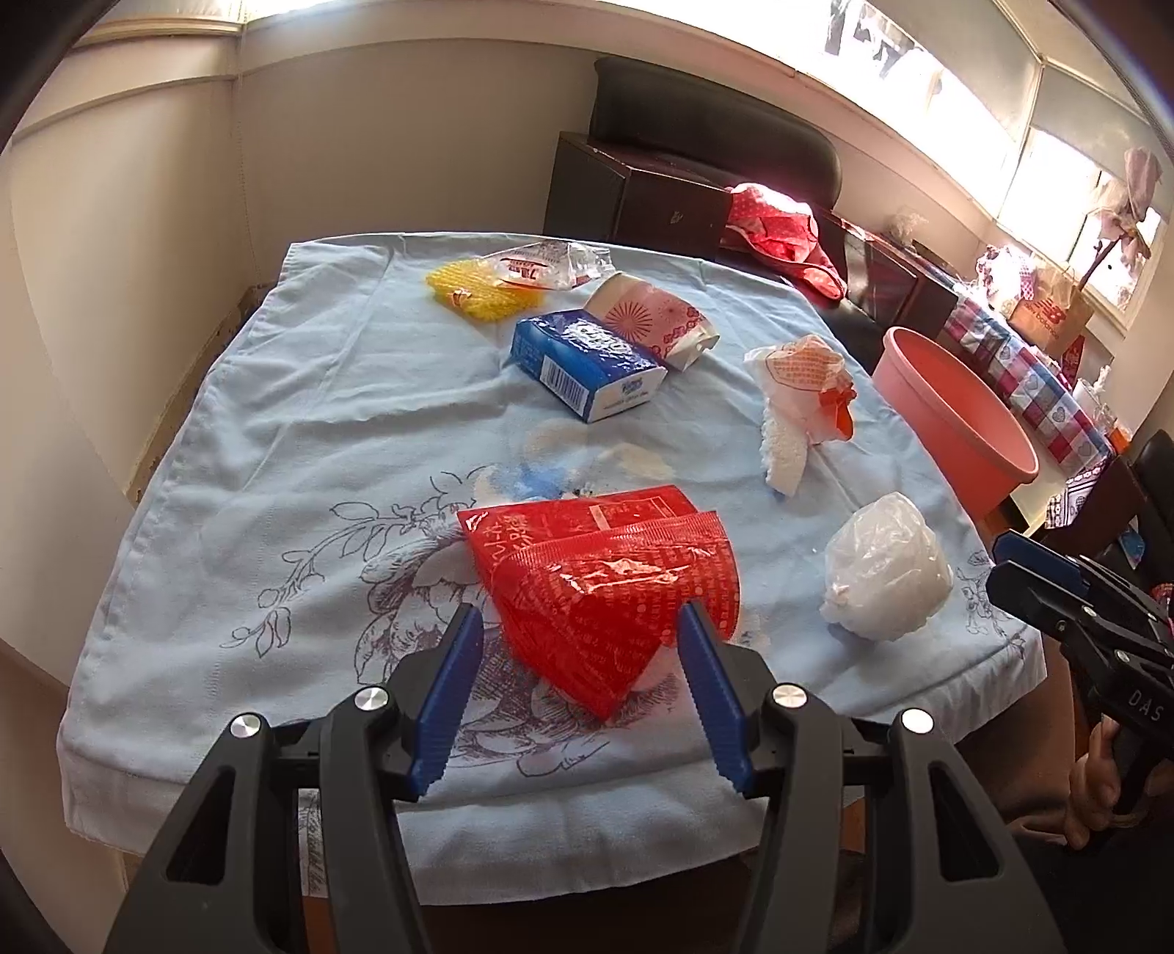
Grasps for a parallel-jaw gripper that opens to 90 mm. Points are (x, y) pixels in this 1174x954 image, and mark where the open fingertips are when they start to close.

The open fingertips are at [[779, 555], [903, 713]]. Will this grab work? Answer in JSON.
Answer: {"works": false, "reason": "slips"}

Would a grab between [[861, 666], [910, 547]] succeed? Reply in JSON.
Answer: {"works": true}

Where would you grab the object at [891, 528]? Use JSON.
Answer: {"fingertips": [[823, 528], [936, 632]]}

